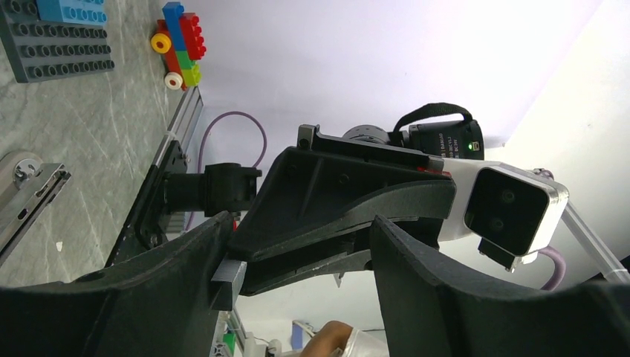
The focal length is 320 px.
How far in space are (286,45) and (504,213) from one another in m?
0.553

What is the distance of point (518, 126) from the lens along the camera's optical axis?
852 mm

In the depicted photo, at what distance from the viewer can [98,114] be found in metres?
0.361

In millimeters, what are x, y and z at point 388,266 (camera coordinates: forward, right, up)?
(111, 26, -30)

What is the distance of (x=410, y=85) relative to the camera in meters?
0.712

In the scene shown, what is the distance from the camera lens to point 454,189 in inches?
6.76

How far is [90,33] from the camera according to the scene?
33.4 cm

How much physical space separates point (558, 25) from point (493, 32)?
0.139 meters

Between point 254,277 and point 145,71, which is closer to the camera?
point 254,277

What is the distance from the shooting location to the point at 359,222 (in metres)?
0.157

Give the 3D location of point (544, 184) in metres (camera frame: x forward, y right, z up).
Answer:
(0.167, 0.121, -0.002)

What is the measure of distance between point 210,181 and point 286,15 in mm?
339

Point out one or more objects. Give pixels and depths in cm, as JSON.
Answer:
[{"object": "grey baseplate", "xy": [59, 37], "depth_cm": 29.2}, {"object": "staples", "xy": [228, 280], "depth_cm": 11.7}]

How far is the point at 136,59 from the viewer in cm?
44.8

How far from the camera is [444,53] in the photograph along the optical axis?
0.675m

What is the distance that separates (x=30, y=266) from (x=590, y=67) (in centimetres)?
114.0

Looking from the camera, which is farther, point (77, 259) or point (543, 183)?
point (77, 259)

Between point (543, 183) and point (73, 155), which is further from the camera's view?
point (73, 155)
